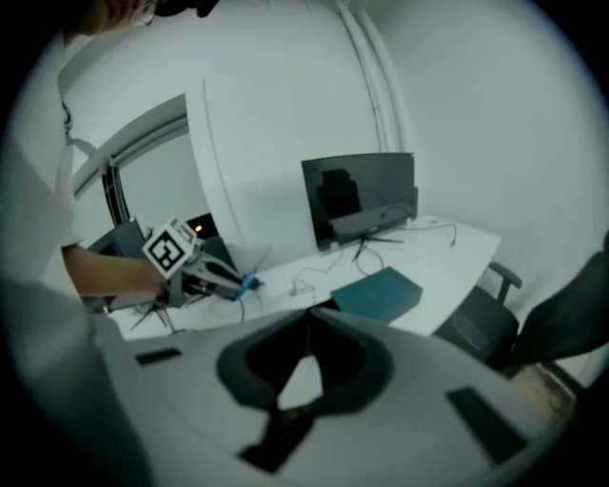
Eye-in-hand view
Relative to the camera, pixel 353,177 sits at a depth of 56.0 cm.
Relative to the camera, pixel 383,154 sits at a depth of 55.1 cm.
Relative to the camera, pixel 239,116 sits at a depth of 53.9 cm.
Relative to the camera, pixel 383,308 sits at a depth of 32.8 cm.
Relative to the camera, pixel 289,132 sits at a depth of 64.4 cm.
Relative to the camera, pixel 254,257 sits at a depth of 78.4 cm.
